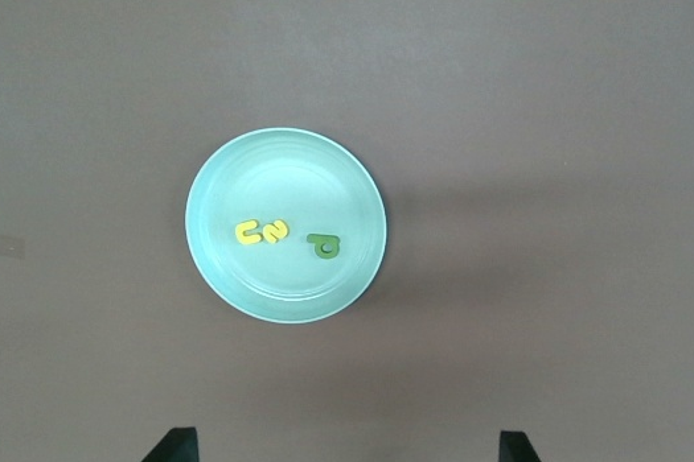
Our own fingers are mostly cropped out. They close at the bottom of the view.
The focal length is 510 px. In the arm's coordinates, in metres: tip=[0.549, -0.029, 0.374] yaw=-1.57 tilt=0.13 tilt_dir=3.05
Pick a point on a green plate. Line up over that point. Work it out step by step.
Green plate: at (280, 177)
Spot straight below the gripper: (377, 231)
Offset right in the image ≈ -0.096 m
Offset up in the image ≈ 0.054 m
Image right, in the arm's axes = (cos(yaw), sin(yaw)) = (cos(-1.57), sin(-1.57)) = (0.001, -1.000)
Image up, in the arm's axes = (-sin(yaw), cos(yaw)) = (1.000, 0.001)
Move = offset right × image right + offset up × image up = -0.096 × (0.001, -1.000) + 0.054 × (1.000, 0.001) = (0.054, 0.096) m
Target = tip + move = (0.549, -0.029) + (0.054, 0.096) = (0.603, 0.067) m
Length of the move = √(0.054² + 0.096²) = 0.110 m
Lined up to begin with (within 0.02 m)? 0.110 ≥ 0.02, so no
